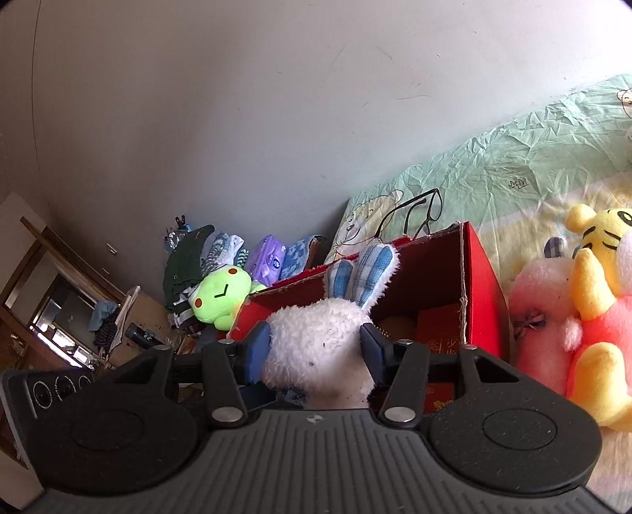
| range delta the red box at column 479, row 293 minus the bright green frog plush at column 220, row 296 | -39.3 cm. |
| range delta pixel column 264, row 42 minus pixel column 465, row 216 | 8.1 cm. |
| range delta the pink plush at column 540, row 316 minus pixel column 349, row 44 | -26.1 cm. |
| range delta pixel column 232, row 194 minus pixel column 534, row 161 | 50.5 cm. |
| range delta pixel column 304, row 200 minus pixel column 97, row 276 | -126.8 cm. |
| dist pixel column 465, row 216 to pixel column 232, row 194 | 65.8 cm. |
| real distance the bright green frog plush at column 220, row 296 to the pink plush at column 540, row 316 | 53.4 cm. |
